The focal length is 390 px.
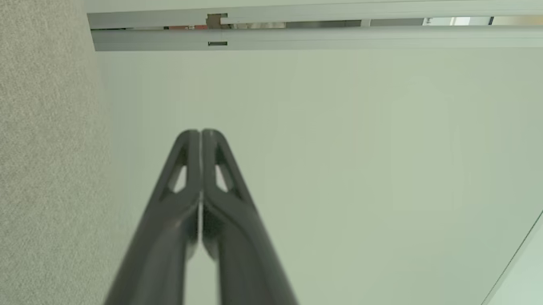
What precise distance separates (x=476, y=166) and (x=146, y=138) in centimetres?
68.8

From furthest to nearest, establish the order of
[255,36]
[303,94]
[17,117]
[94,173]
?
[303,94]
[255,36]
[94,173]
[17,117]

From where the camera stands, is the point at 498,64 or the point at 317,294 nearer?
the point at 498,64

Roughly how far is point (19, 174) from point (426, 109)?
2.444 ft

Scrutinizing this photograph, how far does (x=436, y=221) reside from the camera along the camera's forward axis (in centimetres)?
100.0

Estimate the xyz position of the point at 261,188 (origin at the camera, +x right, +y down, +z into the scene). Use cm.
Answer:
(-2.2, 8.0, 90.2)

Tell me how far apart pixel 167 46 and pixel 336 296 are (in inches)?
33.30

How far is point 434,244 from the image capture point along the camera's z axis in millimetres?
1047

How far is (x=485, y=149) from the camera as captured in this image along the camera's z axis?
88.1 cm

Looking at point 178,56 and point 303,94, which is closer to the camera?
point 178,56

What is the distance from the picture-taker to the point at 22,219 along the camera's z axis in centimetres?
23.1

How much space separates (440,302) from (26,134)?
119.8 centimetres

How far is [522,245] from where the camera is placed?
3.478ft

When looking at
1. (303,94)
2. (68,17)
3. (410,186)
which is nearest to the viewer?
(68,17)

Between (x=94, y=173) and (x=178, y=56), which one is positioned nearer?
(x=94, y=173)

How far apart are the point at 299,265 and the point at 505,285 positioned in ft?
1.725

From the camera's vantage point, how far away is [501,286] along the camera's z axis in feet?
3.768

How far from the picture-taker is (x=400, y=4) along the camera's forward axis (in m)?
0.678

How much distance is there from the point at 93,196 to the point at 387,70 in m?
0.577

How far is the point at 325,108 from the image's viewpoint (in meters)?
0.788

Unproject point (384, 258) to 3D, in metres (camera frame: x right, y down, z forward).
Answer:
(0.274, 0.261, 1.073)

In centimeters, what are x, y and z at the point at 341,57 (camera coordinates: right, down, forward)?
(12.4, -17.2, 72.7)

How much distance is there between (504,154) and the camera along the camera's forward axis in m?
0.894
